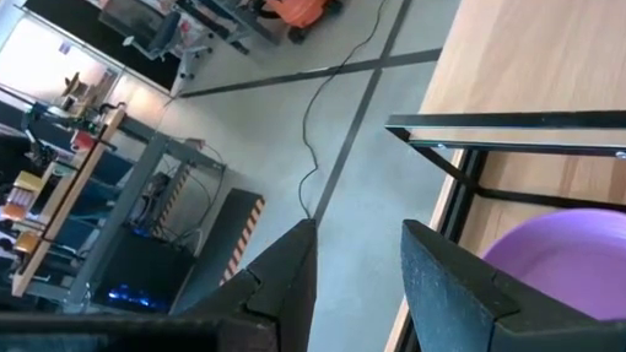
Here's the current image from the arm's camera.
[INFO] straight-line distance the point at (10, 64) to the point at (274, 198) (meters): 3.8
[INFO] more remote of the point at (514, 193) and the point at (373, 188): point at (373, 188)
[INFO] camera range to the point at (555, 68) (meters): 0.3
[INFO] viewer distance to the point at (513, 236) (meters): 0.4
